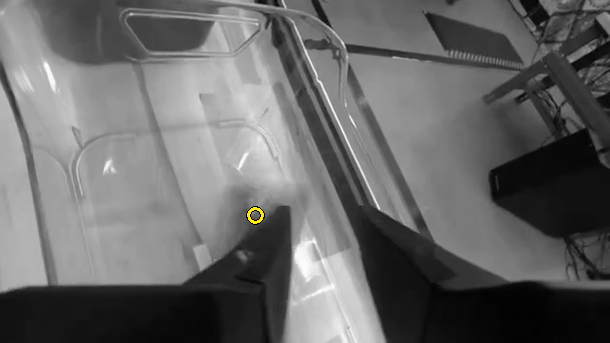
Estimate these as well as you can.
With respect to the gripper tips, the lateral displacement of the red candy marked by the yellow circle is 1.8in to the left.
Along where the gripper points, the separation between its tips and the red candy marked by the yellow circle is 4.0in.
